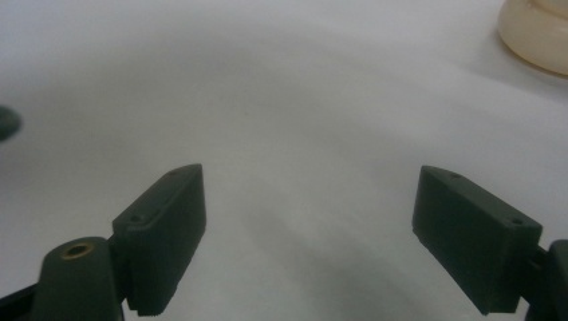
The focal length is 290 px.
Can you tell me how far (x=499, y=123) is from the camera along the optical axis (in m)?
0.176

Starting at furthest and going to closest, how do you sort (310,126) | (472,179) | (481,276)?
(310,126), (472,179), (481,276)

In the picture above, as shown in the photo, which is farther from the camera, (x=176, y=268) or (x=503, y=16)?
(x=503, y=16)

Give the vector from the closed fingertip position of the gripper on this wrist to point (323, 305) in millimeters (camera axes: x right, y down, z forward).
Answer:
(8, 55, 11)

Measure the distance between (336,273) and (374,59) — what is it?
0.163 m

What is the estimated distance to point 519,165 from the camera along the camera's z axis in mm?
157

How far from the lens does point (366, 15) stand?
0.261 meters

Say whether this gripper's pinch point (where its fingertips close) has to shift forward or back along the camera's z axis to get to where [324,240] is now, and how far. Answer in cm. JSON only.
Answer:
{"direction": "forward", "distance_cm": 2.8}

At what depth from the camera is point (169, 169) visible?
17.2 cm

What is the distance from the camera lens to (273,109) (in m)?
0.197

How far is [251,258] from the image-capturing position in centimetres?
13.7

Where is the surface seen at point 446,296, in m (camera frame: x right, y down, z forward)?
(0.069, 0.058, 0.122)

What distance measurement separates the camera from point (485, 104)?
7.30 inches

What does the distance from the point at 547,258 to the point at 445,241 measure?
0.075 ft

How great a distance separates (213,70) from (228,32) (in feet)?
0.177

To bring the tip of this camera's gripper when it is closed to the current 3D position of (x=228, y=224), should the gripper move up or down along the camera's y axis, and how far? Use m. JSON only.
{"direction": "down", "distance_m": 0.026}

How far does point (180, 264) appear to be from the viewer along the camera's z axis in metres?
0.078

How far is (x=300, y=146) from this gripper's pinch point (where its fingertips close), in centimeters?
6.5

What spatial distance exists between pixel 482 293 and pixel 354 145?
0.366 ft

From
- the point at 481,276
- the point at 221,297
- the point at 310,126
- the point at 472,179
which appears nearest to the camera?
the point at 481,276

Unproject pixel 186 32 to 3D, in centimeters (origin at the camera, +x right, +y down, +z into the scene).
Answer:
(-8.8, -11.6, 26.4)

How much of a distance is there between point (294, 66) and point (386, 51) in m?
0.074

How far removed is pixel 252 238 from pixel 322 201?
40 mm

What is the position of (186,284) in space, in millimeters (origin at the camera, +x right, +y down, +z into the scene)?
(-44, 57, 132)

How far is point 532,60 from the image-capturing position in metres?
0.198

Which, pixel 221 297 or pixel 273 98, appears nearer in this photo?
pixel 221 297

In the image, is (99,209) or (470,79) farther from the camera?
(470,79)
